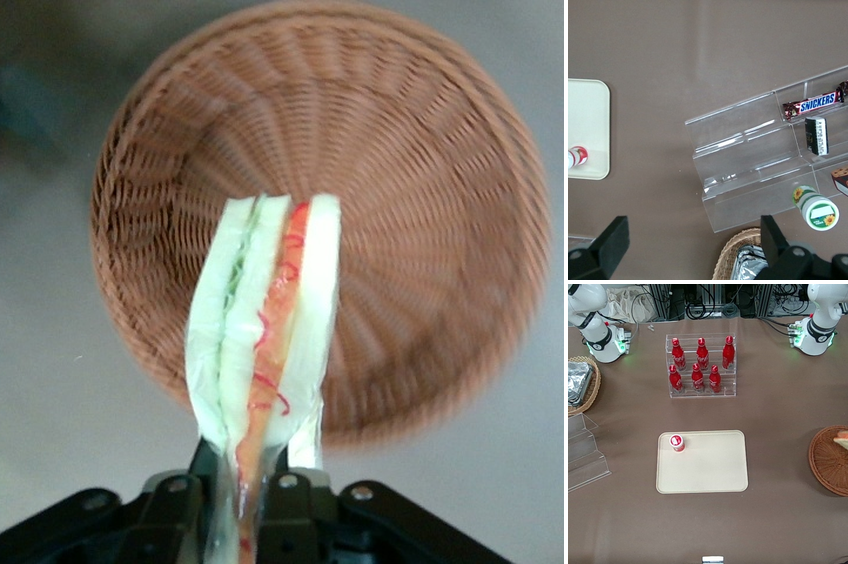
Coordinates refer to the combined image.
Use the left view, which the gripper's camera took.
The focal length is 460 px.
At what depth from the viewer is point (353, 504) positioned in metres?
0.10

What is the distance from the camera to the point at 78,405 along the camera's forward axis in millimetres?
416

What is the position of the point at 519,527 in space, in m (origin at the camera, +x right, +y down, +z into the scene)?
(0.213, 0.221, 0.390)

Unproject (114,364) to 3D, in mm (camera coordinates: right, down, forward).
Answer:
(-143, 71, 399)

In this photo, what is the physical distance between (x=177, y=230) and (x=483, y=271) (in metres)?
0.22

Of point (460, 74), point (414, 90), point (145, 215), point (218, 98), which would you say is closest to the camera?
point (460, 74)

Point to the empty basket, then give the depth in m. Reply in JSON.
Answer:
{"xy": [424, 234], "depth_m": 0.318}

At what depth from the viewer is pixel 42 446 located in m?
0.43

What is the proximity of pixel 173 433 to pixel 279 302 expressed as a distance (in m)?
0.31

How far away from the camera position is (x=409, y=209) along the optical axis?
0.32 meters

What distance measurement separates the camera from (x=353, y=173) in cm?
31.6

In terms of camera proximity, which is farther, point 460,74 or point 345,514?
point 460,74

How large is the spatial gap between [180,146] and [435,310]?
21.6 centimetres

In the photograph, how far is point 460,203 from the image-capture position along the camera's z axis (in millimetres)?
304

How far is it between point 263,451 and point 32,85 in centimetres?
33.4

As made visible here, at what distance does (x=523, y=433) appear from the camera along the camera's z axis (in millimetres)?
364

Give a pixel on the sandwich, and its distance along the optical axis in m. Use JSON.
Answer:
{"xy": [266, 337], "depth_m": 0.140}

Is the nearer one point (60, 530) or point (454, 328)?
point (60, 530)

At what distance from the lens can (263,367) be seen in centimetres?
13.7
